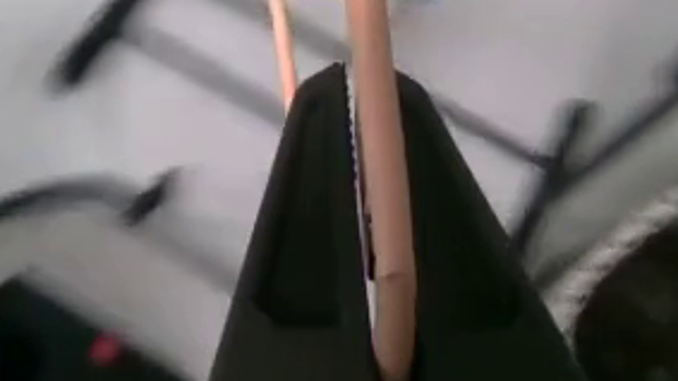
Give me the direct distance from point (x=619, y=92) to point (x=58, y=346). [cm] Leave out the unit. 91.9
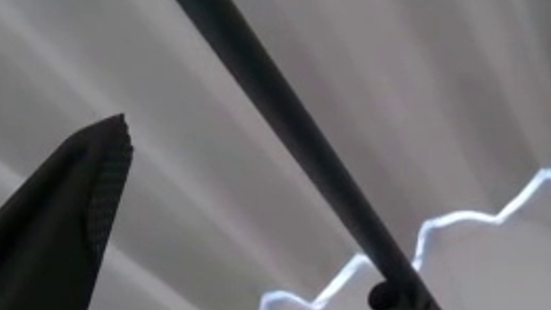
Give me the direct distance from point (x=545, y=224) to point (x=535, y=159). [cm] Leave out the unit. 12.4
